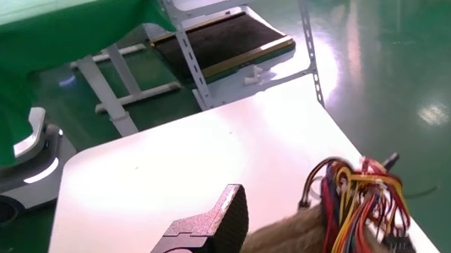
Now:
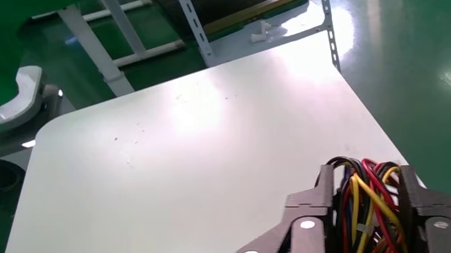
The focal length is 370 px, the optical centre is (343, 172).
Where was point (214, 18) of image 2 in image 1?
[211, 63]
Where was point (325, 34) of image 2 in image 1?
[311, 77]
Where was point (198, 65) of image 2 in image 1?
[191, 105]
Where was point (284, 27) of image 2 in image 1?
[273, 71]
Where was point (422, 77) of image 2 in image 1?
[401, 113]
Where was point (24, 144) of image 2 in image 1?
[25, 180]
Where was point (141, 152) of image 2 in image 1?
[157, 181]
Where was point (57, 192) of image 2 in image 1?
[84, 216]
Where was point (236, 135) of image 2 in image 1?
[239, 165]
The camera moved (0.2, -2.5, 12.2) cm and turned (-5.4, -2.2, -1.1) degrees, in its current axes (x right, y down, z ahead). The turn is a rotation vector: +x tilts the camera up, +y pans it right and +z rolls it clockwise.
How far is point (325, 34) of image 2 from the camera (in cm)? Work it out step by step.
In image 1: (311, 77)
Lens distortion: small
With the camera's turn undone = (311, 77) rotated by (5.4, 2.2, 1.1) degrees = (327, 39)
Parallax in y = 39 - 34 = 5 px, too small to triangulate
Depth by eye ≈ 155.0 cm
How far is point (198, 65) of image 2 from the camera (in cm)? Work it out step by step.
In image 1: (191, 105)
Lens distortion: small
With the camera's turn undone = (191, 105) rotated by (5.4, 2.2, 1.1) degrees = (206, 67)
Parallax in x = 206 - 198 = 8 px, too small to triangulate
Depth by eye ≈ 210.5 cm
